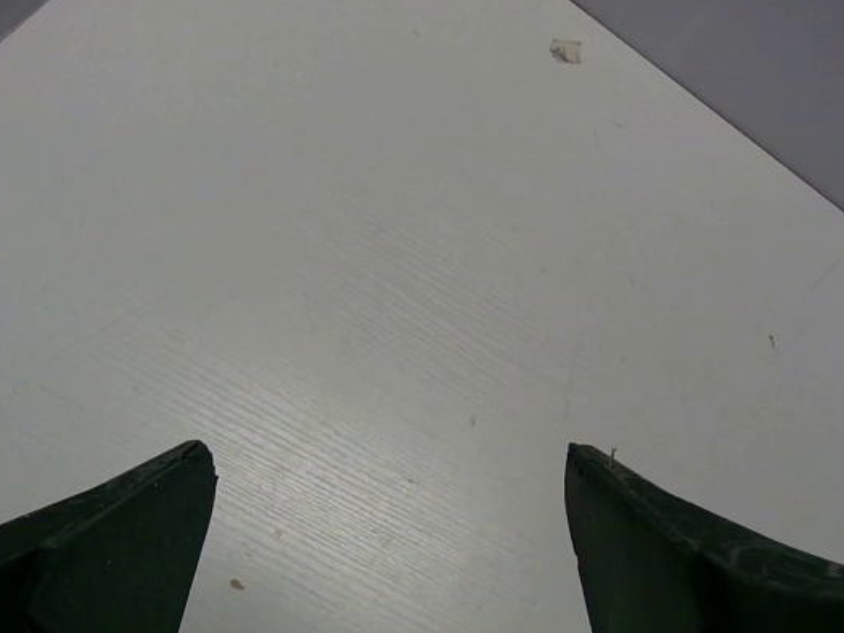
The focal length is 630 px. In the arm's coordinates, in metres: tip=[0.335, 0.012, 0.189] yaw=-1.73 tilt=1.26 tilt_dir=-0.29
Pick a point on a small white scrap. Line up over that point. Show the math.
Small white scrap: at (566, 50)
Where the gripper would land: (262, 536)
Error right in the picture ≈ 0.194 m
Error up in the picture ≈ 0.365 m
Picture right, in the arm's axes = (cos(yaw), sin(yaw)) = (cos(-1.73), sin(-1.73)) = (-0.159, -0.987)
Picture up, in the arm's axes = (-sin(yaw), cos(yaw)) = (0.987, -0.159)
Move = error right × picture right + error up × picture up = 0.194 × (-0.159, -0.987) + 0.365 × (0.987, -0.159) = (0.329, -0.250) m
New position = tip + move = (0.335, 0.012) + (0.329, -0.250) = (0.664, -0.238) m
Length of the move = √(0.329² + (-0.250)²) = 0.413 m
Lined up already (within 0.02 m)? 0.413 ≥ 0.02, so no
